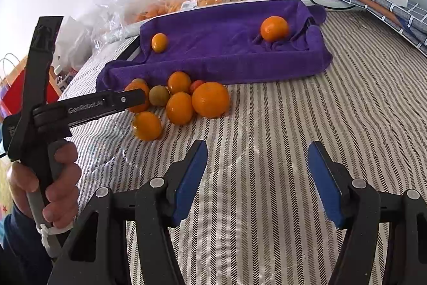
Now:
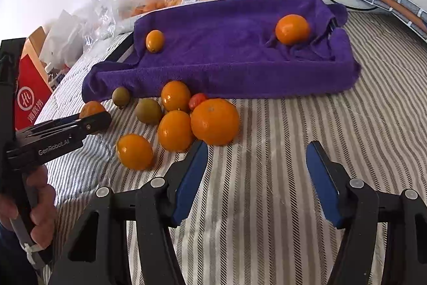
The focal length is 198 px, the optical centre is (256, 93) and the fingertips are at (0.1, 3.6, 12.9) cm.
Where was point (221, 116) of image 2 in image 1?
[215, 93]
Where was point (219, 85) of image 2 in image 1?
[215, 74]
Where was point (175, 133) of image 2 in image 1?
[179, 109]
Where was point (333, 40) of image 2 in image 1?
[308, 35]
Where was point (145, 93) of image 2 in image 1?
[154, 83]
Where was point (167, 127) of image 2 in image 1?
[173, 105]
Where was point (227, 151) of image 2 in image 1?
[220, 125]
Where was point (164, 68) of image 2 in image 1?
[170, 62]
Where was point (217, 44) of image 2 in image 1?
[213, 44]
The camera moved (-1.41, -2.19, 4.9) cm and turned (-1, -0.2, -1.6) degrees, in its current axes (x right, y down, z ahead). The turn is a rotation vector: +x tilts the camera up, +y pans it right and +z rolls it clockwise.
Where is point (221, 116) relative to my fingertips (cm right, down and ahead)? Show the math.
Same point in image 1: (215, 93)
Lens distortion: small
Without the rotation = (215, 93) rotated by (1, 0.2, 1.6) degrees = (216, 88)
Shift in y = 88 - 116 = -28 px
Pixels from centre = 88 - 93 = -5 px
Depth = (focal length * move down - pixels from centre * move ahead) / shift = (198 * (-2.19) - (-5) * 4.9) / (-28) = (-433.62 - (-24.5)) / (-28) = -409.12 / (-28) = 14.6 cm
Right of the camera = (x - centre x) * depth / focal length = (221 - 256) * 14.6 / 198 = -2.6 cm
Down from the camera = (y - centre y) * depth / focal length = (116 - 93) * 14.6 / 198 = 1.7 cm
Offset = (right, down, depth) - fingertips = (-2.6, 1.7, 14.6) - (0.1, 3.6, 12.9) = (-2.7, -1.9, 1.7) cm
Between the fingers? no
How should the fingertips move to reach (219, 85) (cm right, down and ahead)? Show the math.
Same point in image 1: (215, 74)
Lens distortion: small
Without the rotation = (215, 74) rotated by (1, 0.2, 1.6) degrees = (216, 69)
Shift in y = 69 - 85 = -16 px
Pixels from centre = 69 - 93 = -24 px
Depth = (focal length * move down - pixels from centre * move ahead) / shift = (198 * (-2.19) - (-24) * 4.9) / (-16) = (-433.62 - (-117.6)) / (-16) = -316.02 / (-16) = 19.8 cm
Right of the camera = (x - centre x) * depth / focal length = (219 - 256) * 19.8 / 198 = -3.7 cm
Down from the camera = (y - centre y) * depth / focal length = (85 - 93) * 19.8 / 198 = -0.8 cm
Offset = (right, down, depth) - fingertips = (-3.7, -0.8, 19.8) - (0.1, 3.6, 12.9) = (-3.8, -4.4, 6.9) cm
Between the fingers? no
